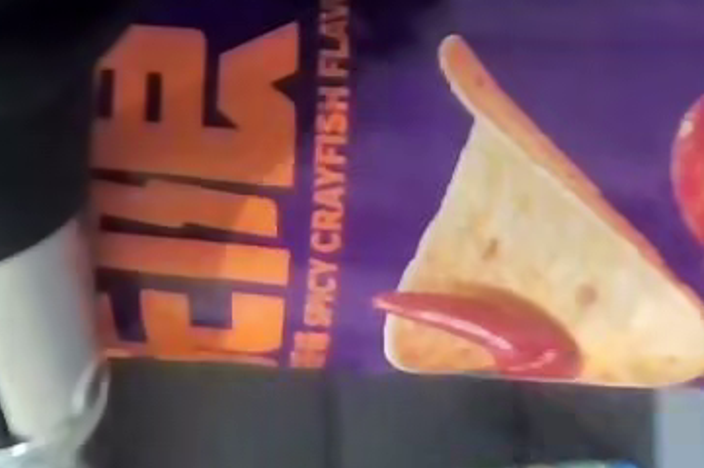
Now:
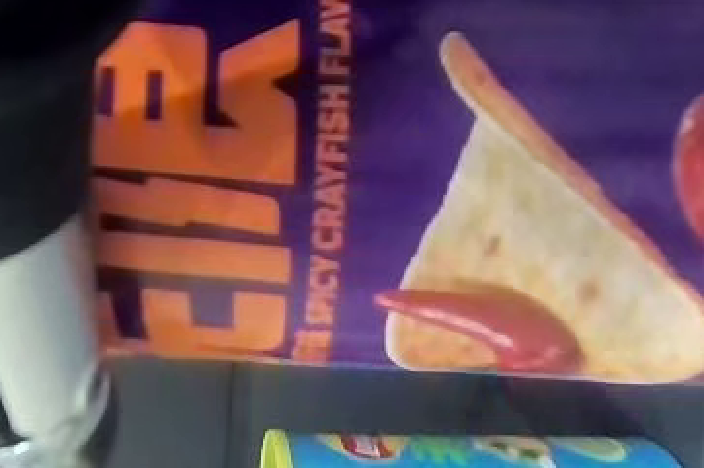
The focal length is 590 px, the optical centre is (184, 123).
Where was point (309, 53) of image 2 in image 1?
moved
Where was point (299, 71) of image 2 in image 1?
moved
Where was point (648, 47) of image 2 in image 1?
moved
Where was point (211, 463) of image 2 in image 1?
out of view
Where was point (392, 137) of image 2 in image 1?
moved
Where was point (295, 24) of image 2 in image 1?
moved
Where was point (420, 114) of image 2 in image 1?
moved
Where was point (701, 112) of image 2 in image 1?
moved
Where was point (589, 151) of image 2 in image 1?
moved
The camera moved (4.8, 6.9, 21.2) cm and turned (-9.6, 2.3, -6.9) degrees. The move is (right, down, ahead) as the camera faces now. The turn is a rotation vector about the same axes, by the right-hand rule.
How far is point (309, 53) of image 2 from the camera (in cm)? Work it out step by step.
In image 1: it moved, so can't triangulate
Depth by eye ≈ 7.7 cm
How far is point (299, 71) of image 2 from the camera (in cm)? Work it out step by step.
In image 1: it moved, so can't triangulate
Depth by eye ≈ 7.7 cm
